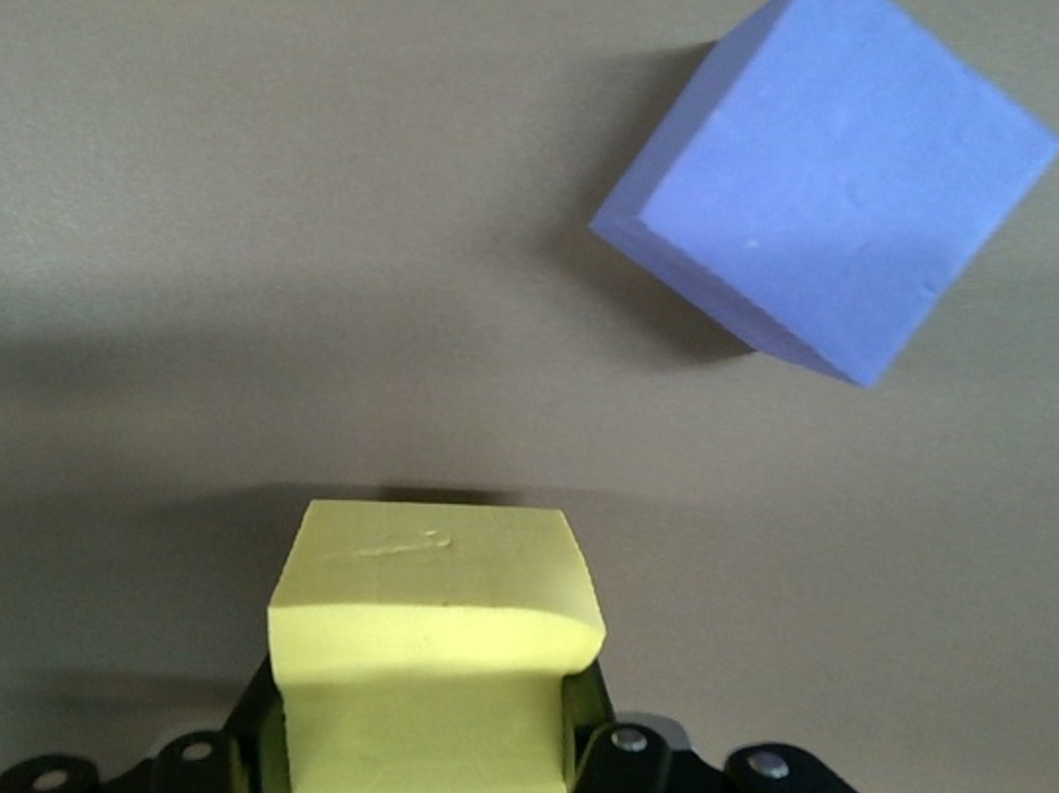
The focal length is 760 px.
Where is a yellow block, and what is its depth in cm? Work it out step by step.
Position in the image: (430, 624)
Endpoints: (278, 682), (559, 682)
Apparent size = 559 - 278 = 281 px
Physical size ~ 5.0 cm
Distance from the camera = focal length * physical size / apparent size = 760 * 5.0 / 281 = 13.5 cm
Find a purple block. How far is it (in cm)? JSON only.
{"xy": [835, 165], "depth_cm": 14.4}
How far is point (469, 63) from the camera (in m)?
0.20
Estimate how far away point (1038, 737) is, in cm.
23.5
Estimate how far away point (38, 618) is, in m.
0.22
